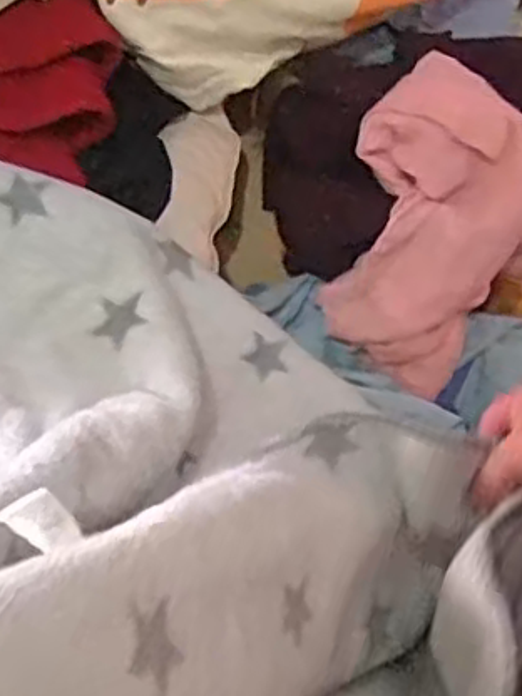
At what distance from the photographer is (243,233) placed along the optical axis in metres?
0.877

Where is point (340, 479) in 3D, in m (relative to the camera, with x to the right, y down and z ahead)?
(0.047, 0.075, 0.571)

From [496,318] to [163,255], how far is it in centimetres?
32.0

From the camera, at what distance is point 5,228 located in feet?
2.177

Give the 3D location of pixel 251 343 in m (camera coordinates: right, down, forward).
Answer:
(-0.007, -0.005, 0.723)

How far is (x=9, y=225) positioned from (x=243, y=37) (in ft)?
0.803

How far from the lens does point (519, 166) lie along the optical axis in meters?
0.775

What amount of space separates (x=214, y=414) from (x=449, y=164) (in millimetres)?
278

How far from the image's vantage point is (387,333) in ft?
2.473

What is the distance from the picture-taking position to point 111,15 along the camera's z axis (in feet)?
2.343

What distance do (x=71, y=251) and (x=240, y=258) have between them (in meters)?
0.251

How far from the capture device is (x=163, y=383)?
0.601m

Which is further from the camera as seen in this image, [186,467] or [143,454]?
[186,467]

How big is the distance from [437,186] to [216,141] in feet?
0.624

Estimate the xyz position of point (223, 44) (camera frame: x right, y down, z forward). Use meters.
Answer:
(-0.030, -0.245, 0.742)

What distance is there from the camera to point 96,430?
1.744 ft

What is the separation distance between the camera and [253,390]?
708mm

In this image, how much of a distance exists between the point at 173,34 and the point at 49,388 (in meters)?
0.302

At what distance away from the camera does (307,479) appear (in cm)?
54.3
